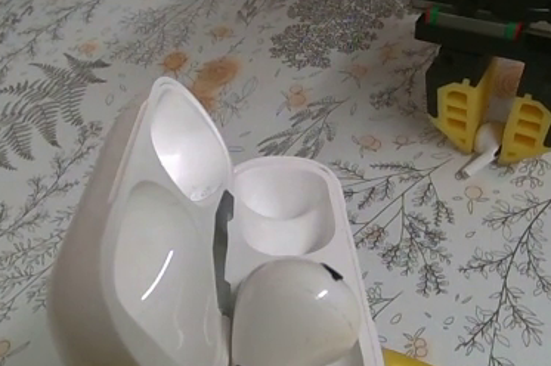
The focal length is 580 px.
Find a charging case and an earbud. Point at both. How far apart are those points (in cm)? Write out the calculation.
Charging case: pixel (173, 225), depth ~ 7.4 cm
Earbud: pixel (297, 316), depth ~ 6.5 cm
Gap across the image ~ 1.8 cm
Depth gap = 7.4 - 6.5 = 0.9 cm
Straight-line distance = sqrt(gap across the image**2 + depth gap**2) = sqrt(1.8**2 + 0.9**2) = 2.0 cm
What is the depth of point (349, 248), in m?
0.09
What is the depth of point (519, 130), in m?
0.28
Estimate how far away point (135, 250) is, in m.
0.07
